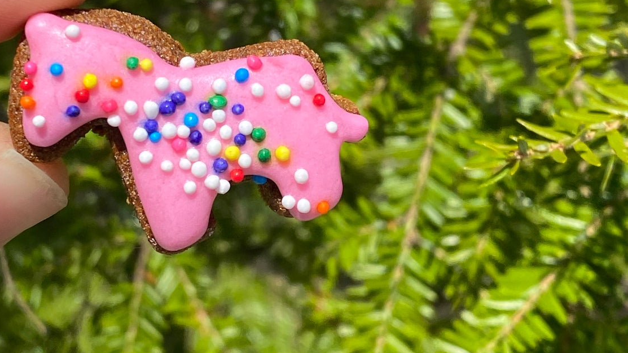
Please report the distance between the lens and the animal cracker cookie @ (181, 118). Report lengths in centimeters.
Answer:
9.4
